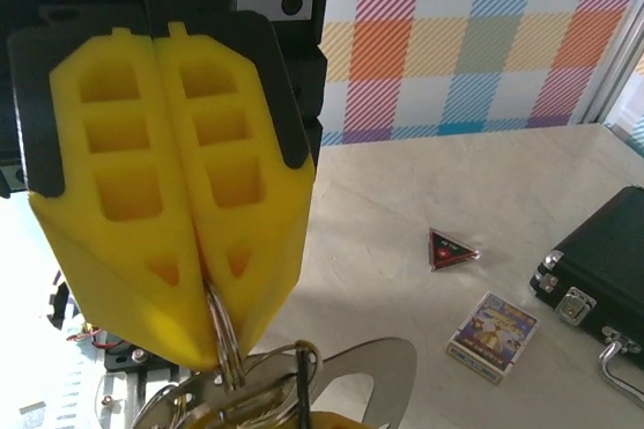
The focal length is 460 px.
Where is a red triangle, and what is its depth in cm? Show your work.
Position in the image: (450, 250)
Edge pixels: (428, 249), (473, 249)
Span in pixels = 473 - 428 = 45 px
Physical span ≈ 5.5 cm
Distance = focal length × physical span / span in pixels = 460 × 5.5 / 45 = 56.2 cm
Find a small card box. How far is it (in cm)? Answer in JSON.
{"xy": [494, 320], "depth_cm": 46.2}
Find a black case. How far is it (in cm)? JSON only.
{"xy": [627, 268], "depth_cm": 45.3}
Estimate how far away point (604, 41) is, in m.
0.737
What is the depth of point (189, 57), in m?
0.089
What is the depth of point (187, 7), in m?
0.096
